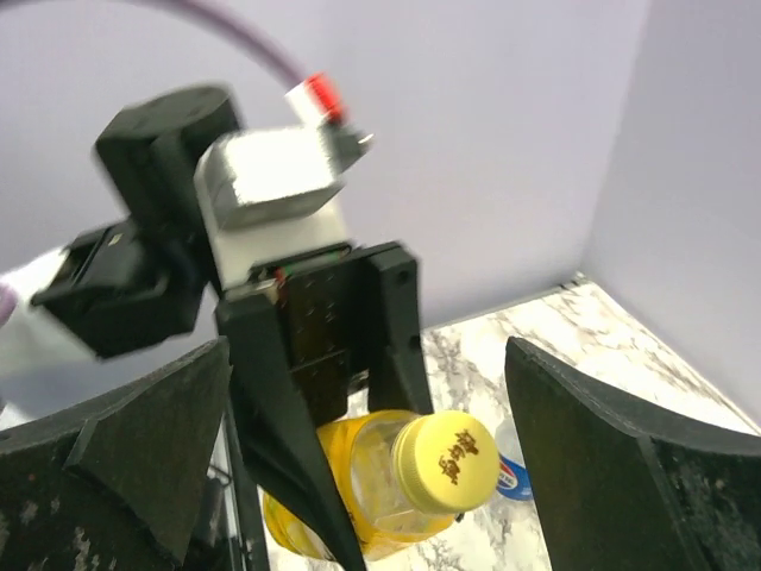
How far do I need to slide sideways to line up with the yellow cap?
(a) left by 2.4 centimeters
(b) right by 2.4 centimeters
Answer: b
is the gripper right of the yellow bottle
(a) Yes
(b) No
Answer: b
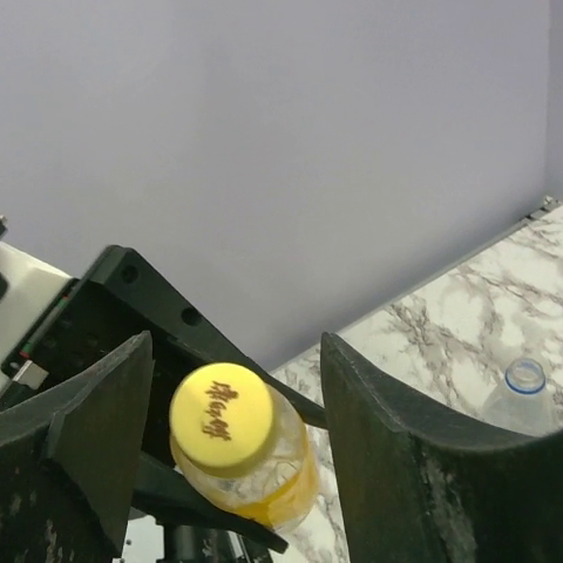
How far do I need to slide sideways to line up with the yellow cap?
Answer: left by 0.3 centimeters
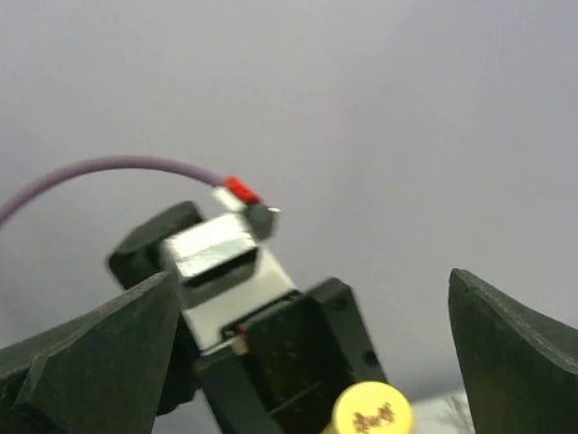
How far do I need to slide sideways to line up with the yellow cap?
(a) right by 2.1 centimeters
(b) left by 2.1 centimeters
Answer: a
